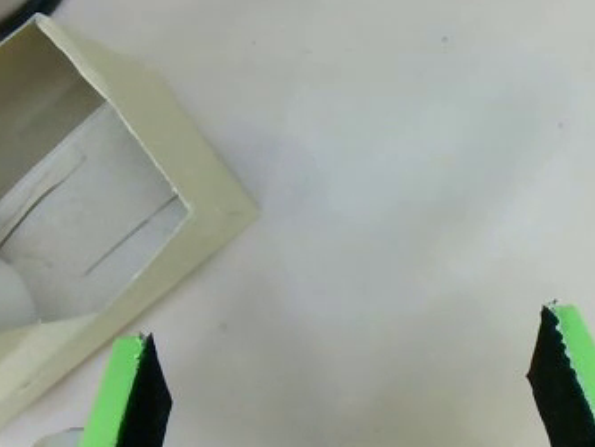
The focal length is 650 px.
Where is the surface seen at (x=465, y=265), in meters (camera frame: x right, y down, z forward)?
(0.067, 0.017, 0.252)

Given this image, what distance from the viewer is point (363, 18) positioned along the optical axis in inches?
10.30

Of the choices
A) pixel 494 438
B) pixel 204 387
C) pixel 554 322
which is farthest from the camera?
pixel 204 387

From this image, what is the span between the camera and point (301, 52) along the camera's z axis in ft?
0.873

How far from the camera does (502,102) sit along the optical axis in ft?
0.822

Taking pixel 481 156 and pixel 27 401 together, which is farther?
pixel 27 401

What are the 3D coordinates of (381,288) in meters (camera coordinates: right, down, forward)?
(0.033, 0.026, 0.258)

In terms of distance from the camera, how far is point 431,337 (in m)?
0.254

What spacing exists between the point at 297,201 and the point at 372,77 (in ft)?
0.195

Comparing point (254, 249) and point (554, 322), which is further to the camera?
point (254, 249)

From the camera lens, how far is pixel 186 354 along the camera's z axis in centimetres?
27.2

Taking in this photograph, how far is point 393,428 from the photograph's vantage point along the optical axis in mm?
255

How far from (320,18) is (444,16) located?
0.052 m

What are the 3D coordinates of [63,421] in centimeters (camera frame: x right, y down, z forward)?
(-10.9, 9.3, 28.1)

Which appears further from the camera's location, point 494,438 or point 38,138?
point 38,138

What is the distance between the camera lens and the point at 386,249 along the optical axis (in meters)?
0.258

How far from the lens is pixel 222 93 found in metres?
0.271

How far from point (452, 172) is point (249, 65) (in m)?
0.097

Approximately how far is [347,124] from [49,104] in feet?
0.406

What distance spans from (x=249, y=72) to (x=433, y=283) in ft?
0.382

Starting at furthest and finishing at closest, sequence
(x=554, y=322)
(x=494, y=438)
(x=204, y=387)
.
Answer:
(x=204, y=387), (x=494, y=438), (x=554, y=322)

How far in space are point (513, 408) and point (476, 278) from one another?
0.056m

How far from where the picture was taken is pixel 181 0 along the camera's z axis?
0.276 metres
